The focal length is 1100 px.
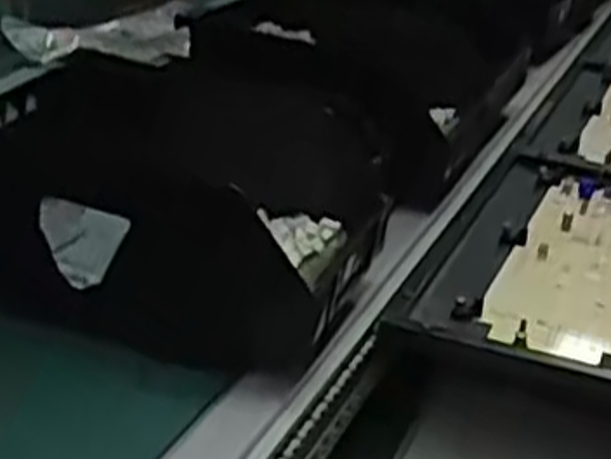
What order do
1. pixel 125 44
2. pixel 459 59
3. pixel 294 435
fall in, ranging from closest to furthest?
1. pixel 294 435
2. pixel 459 59
3. pixel 125 44

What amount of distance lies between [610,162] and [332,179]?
33.2 centimetres

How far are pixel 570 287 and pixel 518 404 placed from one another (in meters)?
0.108

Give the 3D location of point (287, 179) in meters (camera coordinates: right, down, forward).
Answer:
(-0.011, -0.031, 0.686)

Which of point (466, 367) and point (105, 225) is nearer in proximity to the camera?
point (105, 225)

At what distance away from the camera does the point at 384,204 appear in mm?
684

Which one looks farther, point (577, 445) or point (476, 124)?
point (476, 124)

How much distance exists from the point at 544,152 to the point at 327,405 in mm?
416

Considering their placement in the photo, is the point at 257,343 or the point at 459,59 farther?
the point at 459,59

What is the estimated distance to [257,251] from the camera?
0.574 meters

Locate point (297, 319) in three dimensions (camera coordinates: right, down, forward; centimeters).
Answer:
(-0.4, 4.8, 59.2)

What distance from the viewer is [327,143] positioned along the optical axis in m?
0.676

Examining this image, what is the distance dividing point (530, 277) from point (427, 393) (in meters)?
0.120

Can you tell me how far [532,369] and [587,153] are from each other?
343mm

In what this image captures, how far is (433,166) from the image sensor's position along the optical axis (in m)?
0.805

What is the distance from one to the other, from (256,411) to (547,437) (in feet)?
0.734

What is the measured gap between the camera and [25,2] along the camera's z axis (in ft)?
8.303

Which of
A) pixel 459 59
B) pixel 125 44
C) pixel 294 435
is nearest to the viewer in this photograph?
pixel 294 435

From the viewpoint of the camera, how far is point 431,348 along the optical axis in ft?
2.190

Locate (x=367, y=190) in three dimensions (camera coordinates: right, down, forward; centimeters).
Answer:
(3.9, -2.5, 69.6)

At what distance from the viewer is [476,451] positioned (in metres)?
0.720

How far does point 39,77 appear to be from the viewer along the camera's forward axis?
26.27 inches

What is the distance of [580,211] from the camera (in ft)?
2.735
